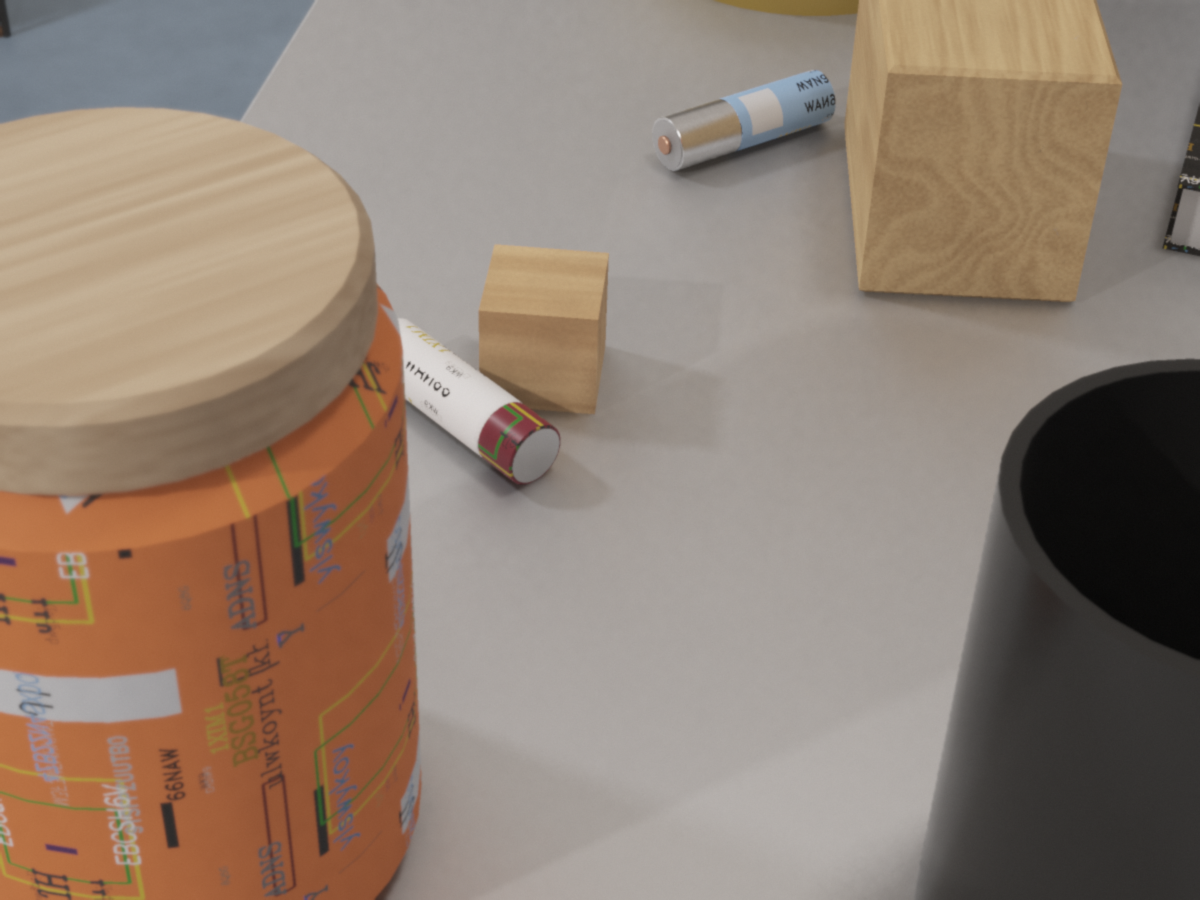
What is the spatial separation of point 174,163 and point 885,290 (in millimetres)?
229

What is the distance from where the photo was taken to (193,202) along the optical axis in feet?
0.927

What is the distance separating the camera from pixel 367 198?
0.507m

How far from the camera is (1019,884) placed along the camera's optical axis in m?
0.297

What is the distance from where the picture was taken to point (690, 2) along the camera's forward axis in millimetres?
595

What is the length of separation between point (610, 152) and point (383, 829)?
24.9 cm

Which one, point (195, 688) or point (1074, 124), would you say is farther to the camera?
point (1074, 124)

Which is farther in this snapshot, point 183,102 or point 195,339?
point 183,102

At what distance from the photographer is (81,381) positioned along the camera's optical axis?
250 mm

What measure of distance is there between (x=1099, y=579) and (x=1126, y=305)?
0.540 feet

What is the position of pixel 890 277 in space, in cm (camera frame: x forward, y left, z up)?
(47.7, -6.9, 4.1)

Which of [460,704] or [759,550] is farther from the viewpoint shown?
[759,550]

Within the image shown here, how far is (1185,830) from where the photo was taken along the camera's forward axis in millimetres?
271

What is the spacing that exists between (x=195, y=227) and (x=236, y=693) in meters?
0.065

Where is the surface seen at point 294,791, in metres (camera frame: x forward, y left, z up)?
(0.298, 0.045, -0.051)

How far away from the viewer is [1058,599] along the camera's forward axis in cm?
26.6

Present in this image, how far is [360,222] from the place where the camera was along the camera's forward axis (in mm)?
281
